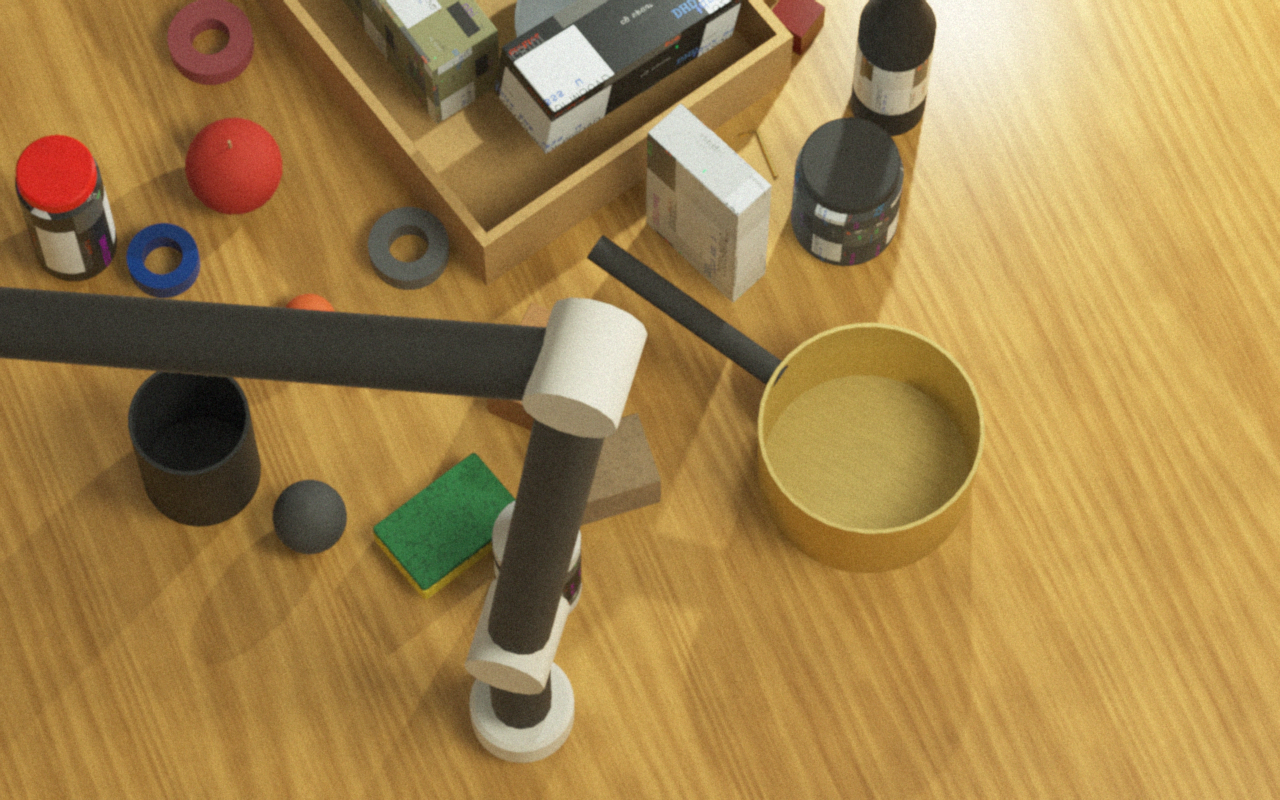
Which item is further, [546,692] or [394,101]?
[394,101]

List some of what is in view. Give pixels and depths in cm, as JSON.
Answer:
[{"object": "ball", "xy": [309, 516], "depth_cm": 334.2}, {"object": "box", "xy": [707, 202], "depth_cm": 334.6}]

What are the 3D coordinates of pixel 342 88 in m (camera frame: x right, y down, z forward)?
(-0.234, -0.245, 3.490)

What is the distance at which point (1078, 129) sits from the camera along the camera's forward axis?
138.80 inches

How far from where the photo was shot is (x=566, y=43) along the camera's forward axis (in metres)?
3.40

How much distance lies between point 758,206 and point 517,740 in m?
0.44

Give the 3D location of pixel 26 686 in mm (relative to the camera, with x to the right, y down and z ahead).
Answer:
(-463, 216, 3349)

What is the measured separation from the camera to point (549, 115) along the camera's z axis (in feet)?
11.12

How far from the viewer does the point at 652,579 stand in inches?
133.18

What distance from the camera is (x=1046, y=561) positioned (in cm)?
338.9

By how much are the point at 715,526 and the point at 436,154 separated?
38.1cm

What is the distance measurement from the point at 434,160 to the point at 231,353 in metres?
0.79

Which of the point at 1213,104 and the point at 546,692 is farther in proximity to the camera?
the point at 1213,104

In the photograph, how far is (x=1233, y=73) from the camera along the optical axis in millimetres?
3545

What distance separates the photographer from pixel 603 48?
340.3 cm

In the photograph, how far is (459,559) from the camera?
3361 mm

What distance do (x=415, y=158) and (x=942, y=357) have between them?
437 mm
